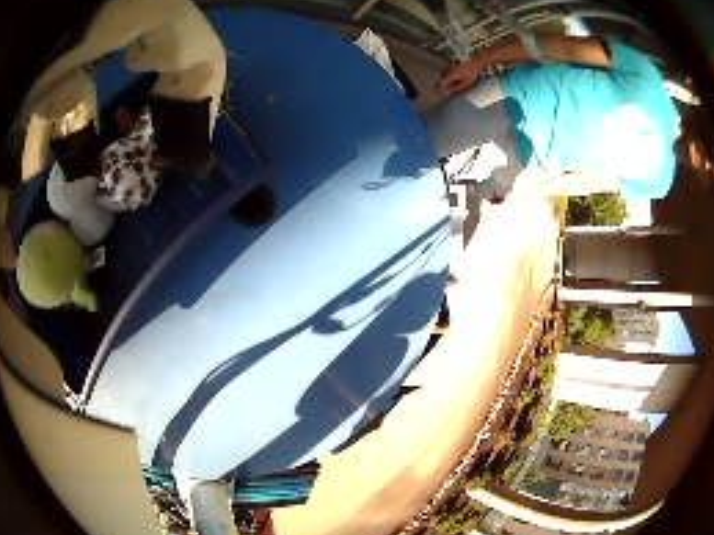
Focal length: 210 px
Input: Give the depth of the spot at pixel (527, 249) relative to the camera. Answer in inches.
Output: The spot at pixel (527, 249) sits about 148.5 in away.
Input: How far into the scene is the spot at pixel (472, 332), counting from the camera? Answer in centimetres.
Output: I'd estimate 232.5 cm.
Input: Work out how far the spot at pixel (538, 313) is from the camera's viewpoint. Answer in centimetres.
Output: It's about 450.7 cm away.
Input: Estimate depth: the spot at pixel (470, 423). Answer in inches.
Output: Somewhere near 105.6 in.
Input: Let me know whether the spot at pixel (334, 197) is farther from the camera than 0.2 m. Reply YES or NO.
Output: YES
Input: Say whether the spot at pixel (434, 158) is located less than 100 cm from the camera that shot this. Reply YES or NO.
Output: YES
